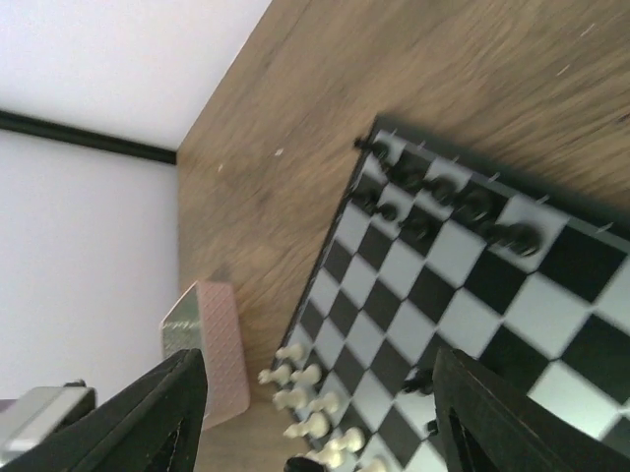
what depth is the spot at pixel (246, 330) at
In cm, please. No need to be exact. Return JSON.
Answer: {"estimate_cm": 49}
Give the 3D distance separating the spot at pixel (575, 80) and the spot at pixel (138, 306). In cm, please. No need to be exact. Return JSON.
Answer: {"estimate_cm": 74}
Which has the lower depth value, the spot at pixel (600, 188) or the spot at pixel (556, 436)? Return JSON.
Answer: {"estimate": "spot at pixel (556, 436)"}
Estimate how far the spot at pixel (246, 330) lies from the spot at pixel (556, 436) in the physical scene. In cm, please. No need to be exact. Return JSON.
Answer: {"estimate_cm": 46}
